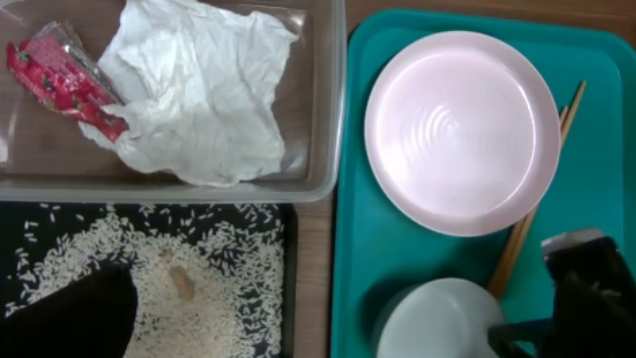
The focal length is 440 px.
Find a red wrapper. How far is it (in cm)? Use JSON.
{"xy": [50, 64], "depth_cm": 34.3}
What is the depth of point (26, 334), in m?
0.064
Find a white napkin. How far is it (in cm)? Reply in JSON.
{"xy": [193, 58], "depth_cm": 37.4}
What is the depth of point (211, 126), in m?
0.372
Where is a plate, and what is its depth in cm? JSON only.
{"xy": [461, 126], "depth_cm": 41.8}
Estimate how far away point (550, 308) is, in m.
0.416
